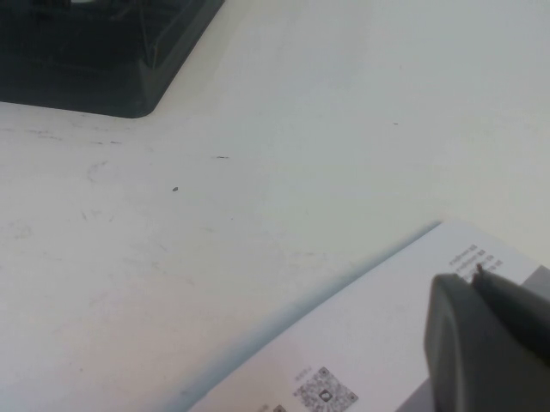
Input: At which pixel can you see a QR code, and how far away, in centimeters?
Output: (x=326, y=395), 22.6cm
